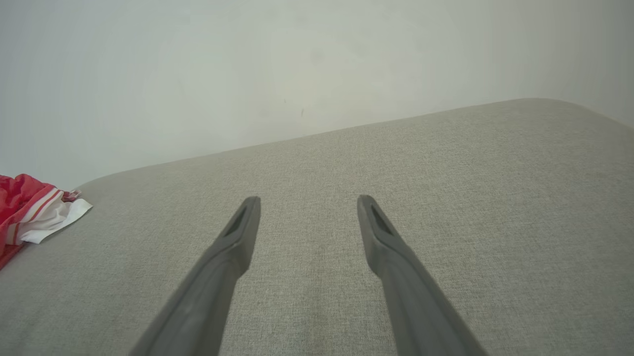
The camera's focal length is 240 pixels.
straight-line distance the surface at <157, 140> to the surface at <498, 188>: 77.8 cm.
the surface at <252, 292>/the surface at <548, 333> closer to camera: The surface at <548, 333>.
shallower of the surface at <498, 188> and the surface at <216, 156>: The surface at <498, 188>.
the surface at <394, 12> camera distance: 45.7 cm.
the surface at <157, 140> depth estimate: 67.1 cm.
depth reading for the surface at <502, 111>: 37.2 cm.
